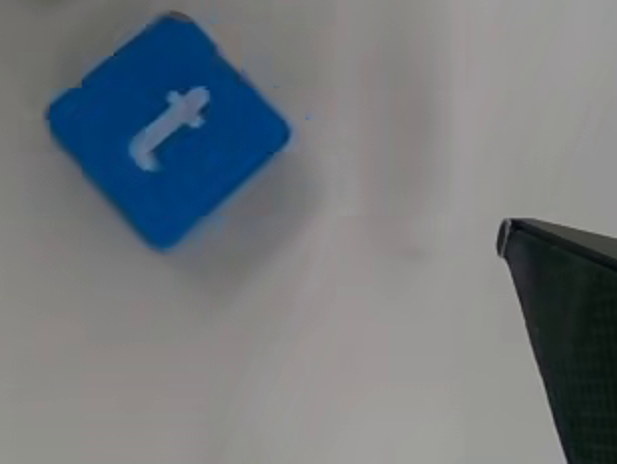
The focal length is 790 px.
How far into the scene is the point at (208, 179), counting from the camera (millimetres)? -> 137
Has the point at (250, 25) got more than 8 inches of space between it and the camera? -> no
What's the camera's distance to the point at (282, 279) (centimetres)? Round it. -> 15
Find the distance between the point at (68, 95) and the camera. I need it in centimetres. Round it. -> 14
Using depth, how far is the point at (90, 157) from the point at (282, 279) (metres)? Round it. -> 0.04
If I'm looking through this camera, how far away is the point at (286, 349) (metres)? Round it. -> 0.14
